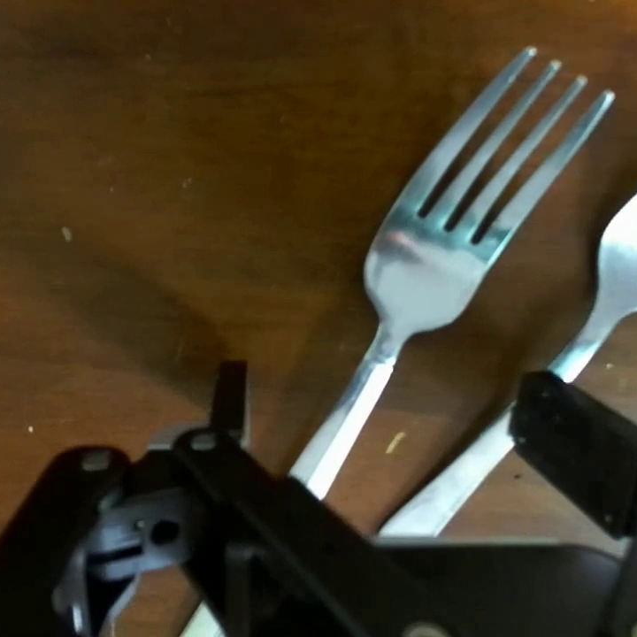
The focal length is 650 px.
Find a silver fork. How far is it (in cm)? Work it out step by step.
Location: (433, 253)
Edge pixels: (378, 232), (470, 298)
Span in pixels = √((470 − 378)² + (298 − 232)²) = 113 px
Real span ≈ 2.8 cm
Distance from the camera = focal length × real span ÷ span in pixels = 650 × 2.8 ÷ 113 = 16.1 cm
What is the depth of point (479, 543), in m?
0.097
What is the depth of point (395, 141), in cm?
15.2
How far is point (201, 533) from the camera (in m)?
0.117
